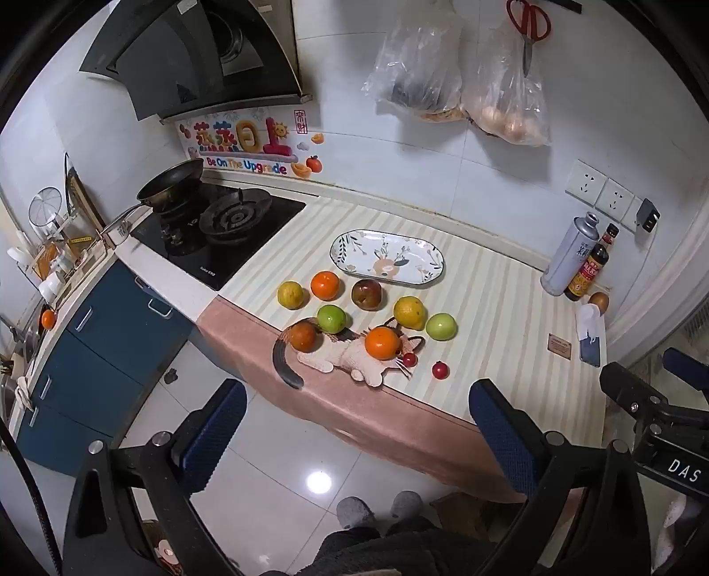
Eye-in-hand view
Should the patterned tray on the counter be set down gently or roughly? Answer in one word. Gently
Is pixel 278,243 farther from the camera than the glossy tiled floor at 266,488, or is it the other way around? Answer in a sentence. The glossy tiled floor at 266,488 is more distant.
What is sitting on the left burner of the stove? A dark frying pan
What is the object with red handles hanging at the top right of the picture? It is a pair of scissors.
